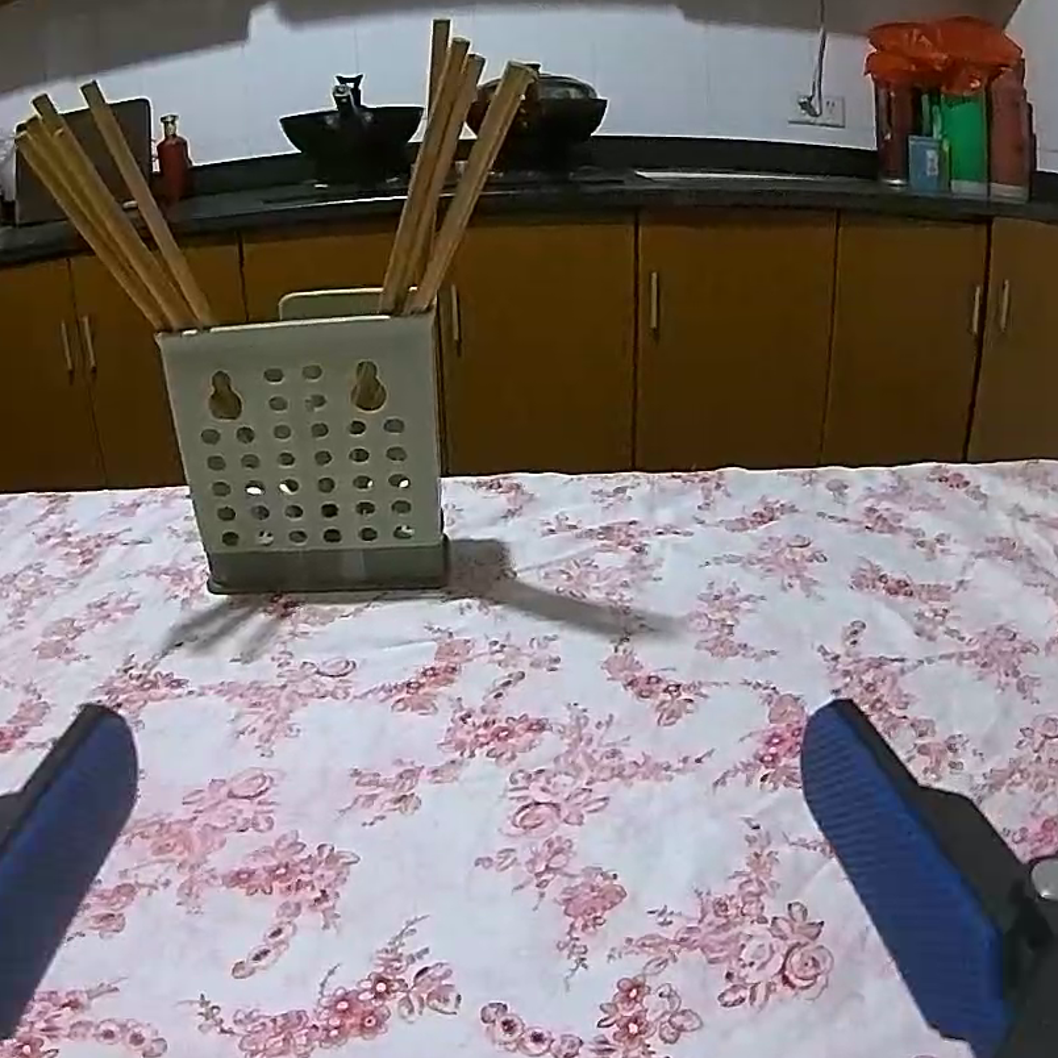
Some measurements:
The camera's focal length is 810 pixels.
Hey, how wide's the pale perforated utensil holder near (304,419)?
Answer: 13.0 cm
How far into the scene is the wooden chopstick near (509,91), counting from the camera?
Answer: Close to 29.4 cm.
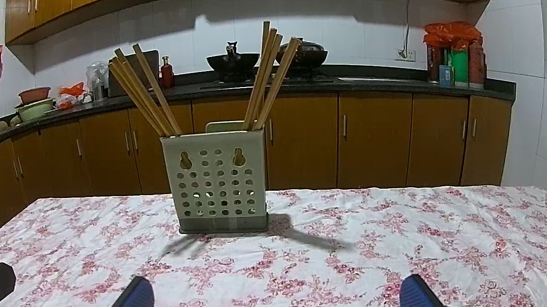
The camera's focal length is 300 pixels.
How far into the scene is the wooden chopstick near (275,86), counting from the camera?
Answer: Close to 32.0 cm.
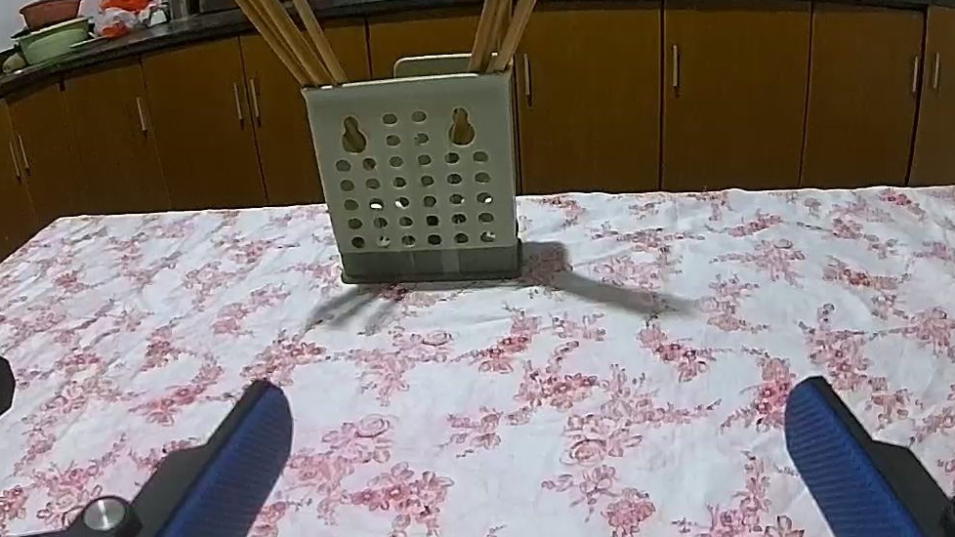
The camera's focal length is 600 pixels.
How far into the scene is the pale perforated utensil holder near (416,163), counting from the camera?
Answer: Close to 37.8 cm.
